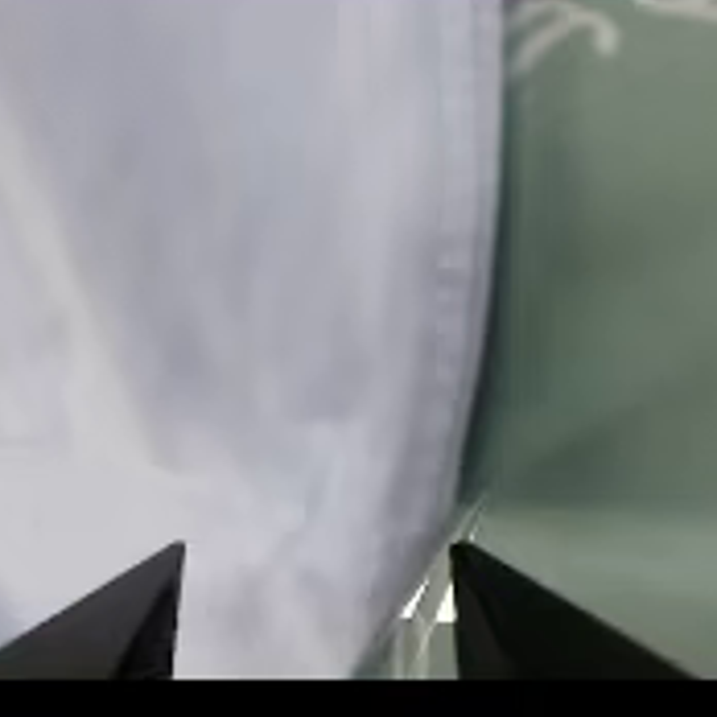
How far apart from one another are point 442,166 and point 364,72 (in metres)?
0.018

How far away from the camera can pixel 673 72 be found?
0.392 ft

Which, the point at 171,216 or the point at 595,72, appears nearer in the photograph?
the point at 595,72

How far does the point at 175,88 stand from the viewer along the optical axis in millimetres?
158

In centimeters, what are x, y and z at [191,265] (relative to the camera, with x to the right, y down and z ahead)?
(-3.1, -1.7, 17.2)

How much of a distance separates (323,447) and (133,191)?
0.058 meters

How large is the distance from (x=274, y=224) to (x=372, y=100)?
0.029 m

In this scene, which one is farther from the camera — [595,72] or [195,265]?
[195,265]

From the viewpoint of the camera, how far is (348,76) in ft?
0.467

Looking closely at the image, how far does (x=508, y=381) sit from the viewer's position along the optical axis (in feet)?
0.488

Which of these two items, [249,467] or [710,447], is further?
[249,467]

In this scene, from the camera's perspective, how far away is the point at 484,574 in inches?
6.76

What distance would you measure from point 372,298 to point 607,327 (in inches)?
1.52

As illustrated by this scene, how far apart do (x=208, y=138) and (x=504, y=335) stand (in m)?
0.060

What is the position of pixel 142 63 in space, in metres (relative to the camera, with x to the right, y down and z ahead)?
(-0.036, -0.050, 0.159)

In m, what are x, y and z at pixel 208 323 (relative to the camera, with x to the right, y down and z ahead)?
(-0.028, -0.007, 0.176)

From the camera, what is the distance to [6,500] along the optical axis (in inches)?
9.12

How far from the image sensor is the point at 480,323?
14.7 centimetres

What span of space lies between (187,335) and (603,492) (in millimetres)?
81

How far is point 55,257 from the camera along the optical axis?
0.619ft

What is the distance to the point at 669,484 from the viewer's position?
142 mm
